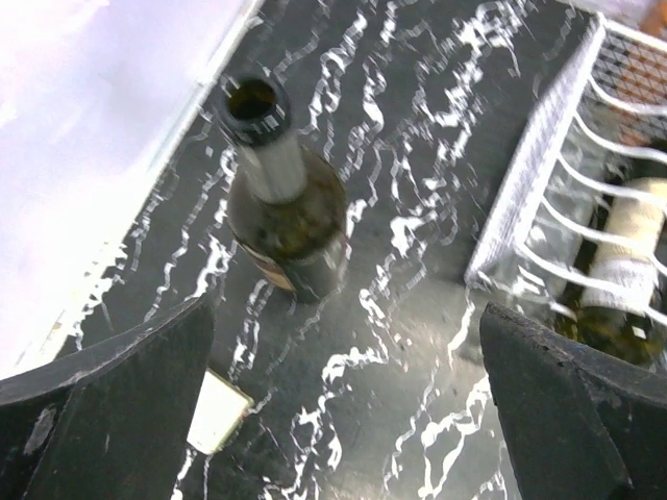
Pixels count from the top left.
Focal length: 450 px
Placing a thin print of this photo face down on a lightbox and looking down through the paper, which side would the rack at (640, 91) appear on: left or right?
left
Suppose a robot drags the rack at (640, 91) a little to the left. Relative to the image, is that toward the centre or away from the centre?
toward the centre
